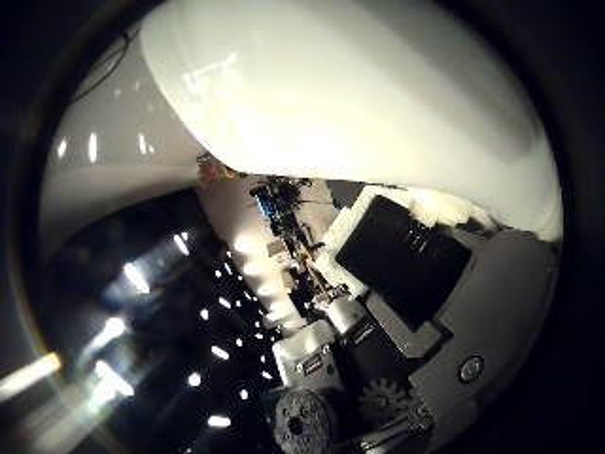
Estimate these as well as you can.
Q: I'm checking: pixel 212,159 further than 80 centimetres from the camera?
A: yes
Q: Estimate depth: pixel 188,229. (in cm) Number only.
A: 397.5
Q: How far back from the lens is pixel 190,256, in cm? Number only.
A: 361.7
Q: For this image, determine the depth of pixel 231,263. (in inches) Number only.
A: 232.4
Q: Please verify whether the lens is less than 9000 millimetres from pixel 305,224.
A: yes
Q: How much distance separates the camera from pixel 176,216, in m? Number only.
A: 3.616
